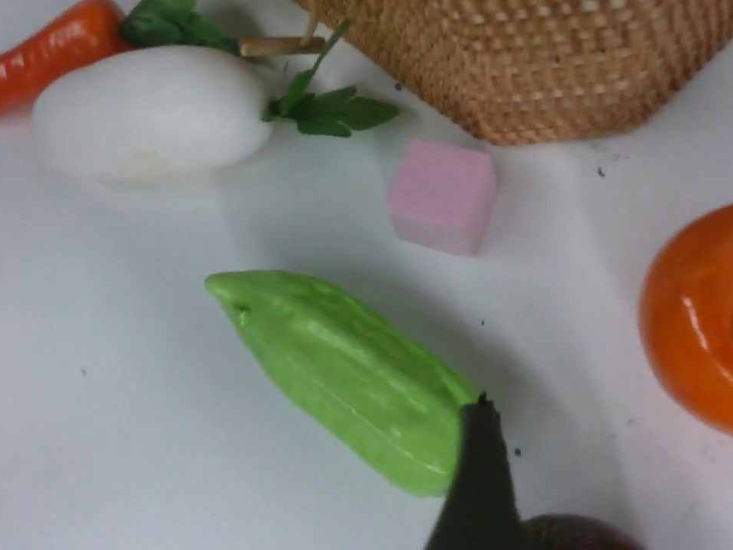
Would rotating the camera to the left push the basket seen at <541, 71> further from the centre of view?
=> Yes.
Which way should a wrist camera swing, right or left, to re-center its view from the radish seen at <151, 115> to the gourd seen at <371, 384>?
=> Right.
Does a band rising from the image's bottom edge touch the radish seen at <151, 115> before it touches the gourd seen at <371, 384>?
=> No.
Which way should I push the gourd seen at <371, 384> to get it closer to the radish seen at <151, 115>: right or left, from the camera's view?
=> Left.
